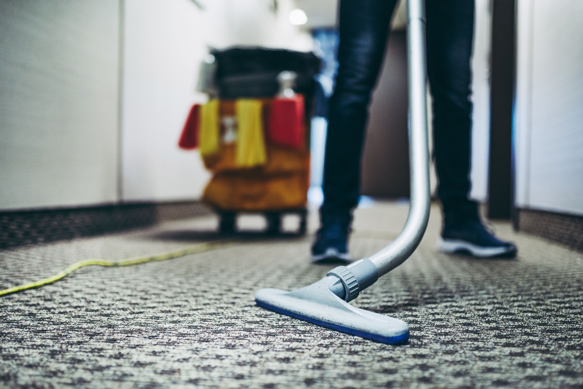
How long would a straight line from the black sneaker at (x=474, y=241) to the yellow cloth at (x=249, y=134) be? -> approx. 3.1 ft
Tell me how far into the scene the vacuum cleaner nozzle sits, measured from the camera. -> approx. 3.1 ft
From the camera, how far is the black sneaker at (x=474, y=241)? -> approx. 5.1 ft
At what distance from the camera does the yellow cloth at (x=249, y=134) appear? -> approx. 6.6 ft
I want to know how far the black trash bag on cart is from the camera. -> approx. 7.3 ft
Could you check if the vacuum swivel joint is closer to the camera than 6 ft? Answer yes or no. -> yes
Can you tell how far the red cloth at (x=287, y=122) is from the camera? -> approx. 6.5 ft
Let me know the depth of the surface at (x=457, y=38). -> approx. 5.0 ft
